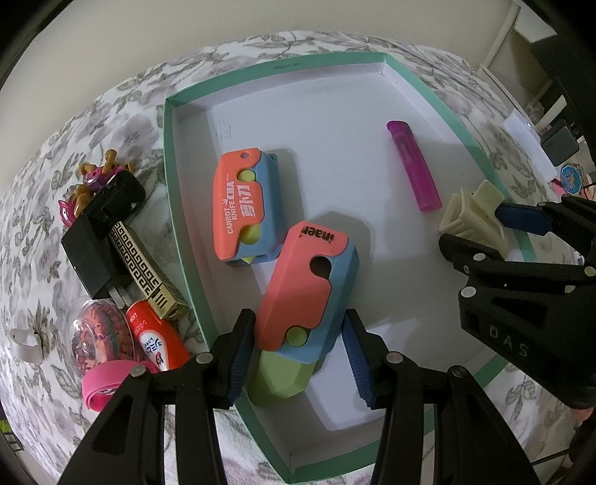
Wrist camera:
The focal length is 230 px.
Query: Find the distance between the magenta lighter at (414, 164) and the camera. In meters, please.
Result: I'd say 0.140 m.
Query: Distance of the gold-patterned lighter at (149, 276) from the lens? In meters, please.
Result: I'd say 0.115 m.
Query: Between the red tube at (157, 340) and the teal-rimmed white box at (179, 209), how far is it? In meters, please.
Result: Somewhere around 0.077 m.
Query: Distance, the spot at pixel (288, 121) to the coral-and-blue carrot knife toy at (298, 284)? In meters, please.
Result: Estimated: 0.131 m.
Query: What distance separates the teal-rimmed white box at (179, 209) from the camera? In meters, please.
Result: It's about 0.119 m away.
